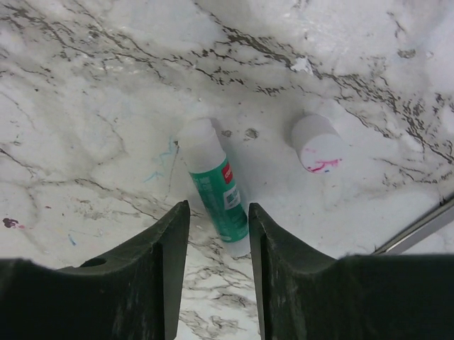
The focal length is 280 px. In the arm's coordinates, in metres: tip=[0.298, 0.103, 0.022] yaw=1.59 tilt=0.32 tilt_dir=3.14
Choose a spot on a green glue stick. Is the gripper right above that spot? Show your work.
Green glue stick: pixel (203, 155)
Going straight down, the gripper lands at: (218, 208)
Gap right in the image ≈ -0.005 m
Gap up in the image ≈ 0.037 m
Image right, in the arm's axes = (cos(yaw), sin(yaw)) = (cos(1.59), sin(1.59)) = (-0.019, 1.000)
Image up, in the arm's axes = (-sin(yaw), cos(yaw)) = (-1.000, -0.019)
Move = gap right * image right + gap up * image up = -0.005 * (-0.019, 1.000) + 0.037 * (-1.000, -0.019) = (-0.037, -0.006) m
Target = tip + move = (0.298, 0.103) + (-0.037, -0.006) = (0.261, 0.097) m
Distance to move = sqrt((-0.037)^2 + (-0.006)^2) = 0.037 m
Lined up (within 0.02 m)? 0.037 >= 0.02, so no
